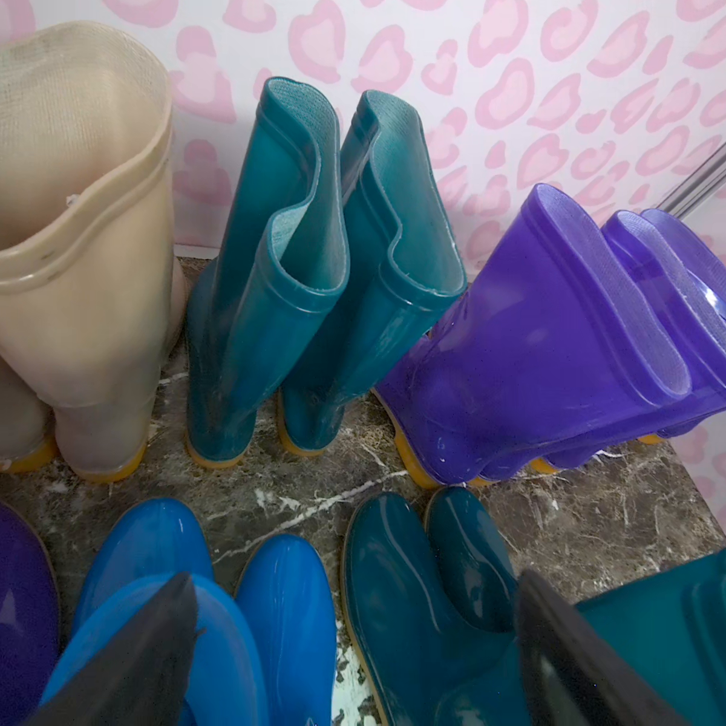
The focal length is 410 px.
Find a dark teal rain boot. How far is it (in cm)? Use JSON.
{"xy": [267, 291], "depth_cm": 17.8}
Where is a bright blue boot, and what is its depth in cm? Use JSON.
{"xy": [284, 591], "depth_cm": 30.7}
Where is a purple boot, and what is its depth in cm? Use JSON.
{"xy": [550, 356], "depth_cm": 28.3}
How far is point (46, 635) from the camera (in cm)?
25.7
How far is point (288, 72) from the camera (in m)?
0.403
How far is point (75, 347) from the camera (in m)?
0.182
